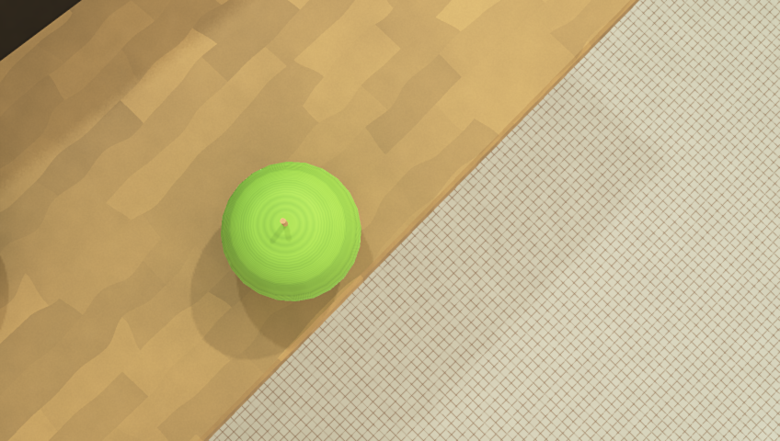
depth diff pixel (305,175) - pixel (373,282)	-95.5 cm
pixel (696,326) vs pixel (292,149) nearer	pixel (292,149)
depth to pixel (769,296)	139.8 cm
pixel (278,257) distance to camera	43.0 cm
